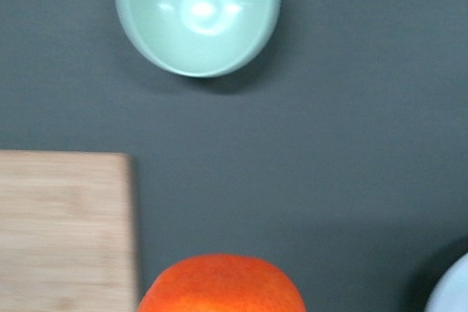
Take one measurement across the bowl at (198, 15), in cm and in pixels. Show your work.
Real span ~ 14.1 cm
Opposite edges: (119, 17), (277, 17)
Apparent span = 277 - 119 = 158 px
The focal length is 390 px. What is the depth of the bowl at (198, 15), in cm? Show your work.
Distance = focal length * real span / apparent span = 390 * 14.1 / 158 = 34.8 cm
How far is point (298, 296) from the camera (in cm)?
14.6
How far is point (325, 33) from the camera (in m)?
0.39
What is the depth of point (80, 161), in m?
0.41
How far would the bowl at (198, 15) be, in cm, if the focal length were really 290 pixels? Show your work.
Distance = focal length * real span / apparent span = 290 * 14.1 / 158 = 25.9 cm
